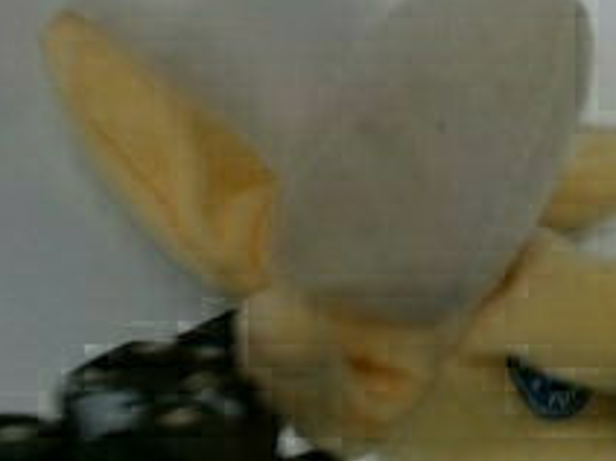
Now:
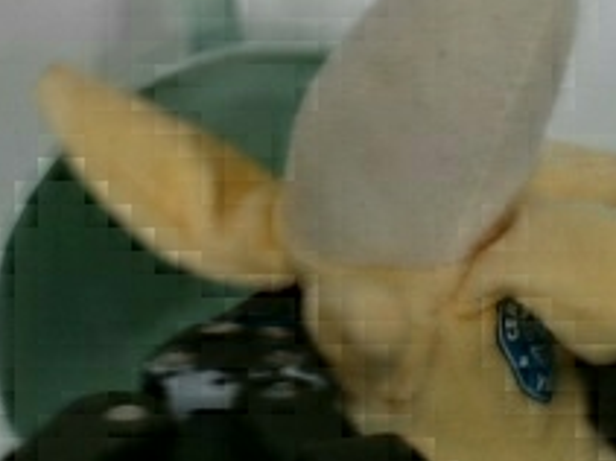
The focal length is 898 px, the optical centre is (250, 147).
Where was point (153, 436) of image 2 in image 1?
on the gripper
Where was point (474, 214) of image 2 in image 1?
moved
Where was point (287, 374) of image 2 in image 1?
on the gripper
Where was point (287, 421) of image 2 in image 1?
on the gripper
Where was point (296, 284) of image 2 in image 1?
moved
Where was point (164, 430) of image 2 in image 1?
on the gripper
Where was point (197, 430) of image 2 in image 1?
on the gripper
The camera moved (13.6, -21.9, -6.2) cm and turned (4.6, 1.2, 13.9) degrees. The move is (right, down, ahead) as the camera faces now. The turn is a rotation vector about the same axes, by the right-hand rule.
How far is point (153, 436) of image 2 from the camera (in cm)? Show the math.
In image 1: it moves with the camera, so can't triangulate
Estimated depth: about 10.2 cm
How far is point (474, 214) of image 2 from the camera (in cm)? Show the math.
In image 1: it moved, so can't triangulate
Estimated depth: about 14.3 cm
